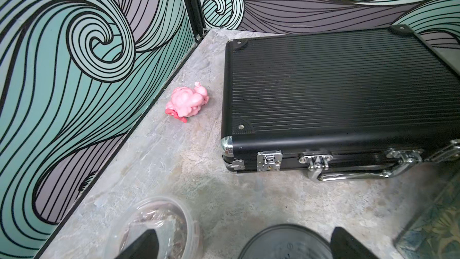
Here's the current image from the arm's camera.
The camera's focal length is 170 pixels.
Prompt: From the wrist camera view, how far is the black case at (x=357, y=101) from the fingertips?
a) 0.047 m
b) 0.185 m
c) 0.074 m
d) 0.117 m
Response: b) 0.185 m

